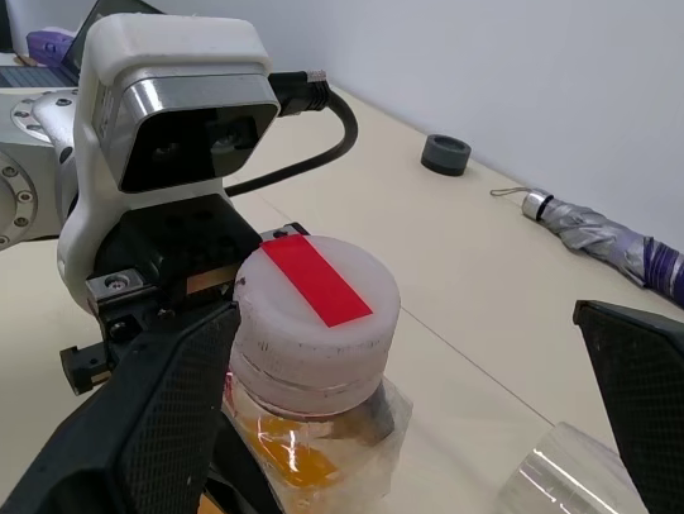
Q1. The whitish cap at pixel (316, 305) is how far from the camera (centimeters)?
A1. 12.3

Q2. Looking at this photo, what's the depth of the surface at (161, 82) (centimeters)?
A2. 12.2

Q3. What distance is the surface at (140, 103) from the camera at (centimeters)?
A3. 11.9

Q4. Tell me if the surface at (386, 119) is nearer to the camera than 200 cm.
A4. Yep

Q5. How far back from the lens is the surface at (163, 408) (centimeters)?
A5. 6.7

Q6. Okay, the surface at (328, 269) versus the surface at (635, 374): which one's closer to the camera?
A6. surface at (635, 374)

